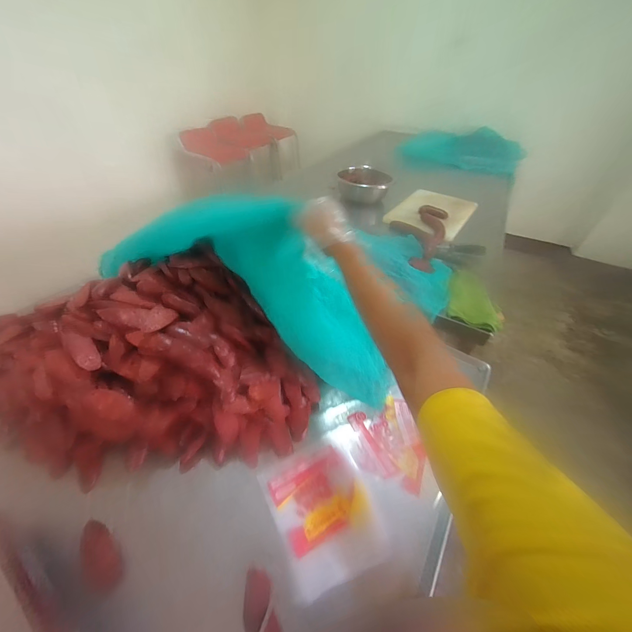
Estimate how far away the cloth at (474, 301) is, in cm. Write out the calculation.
Edge pixels: (447, 302), (503, 319)
True span ≈ 17.2 cm
Span in pixels = √((503 - 447)² + (319 - 302)²) = 59 px
Focal length ≈ 280 px
Depth = focal length × true span / span in pixels = 280 × 17.2 / 59 = 81.6 cm
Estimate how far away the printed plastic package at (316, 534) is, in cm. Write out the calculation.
Edge pixels: (304, 452), (345, 582)
True span ≈ 21.7 cm
Span in pixels = √((345 - 304)² + (582 - 452)²) = 136 px
Depth = focal length × true span / span in pixels = 280 × 21.7 / 136 = 44.7 cm
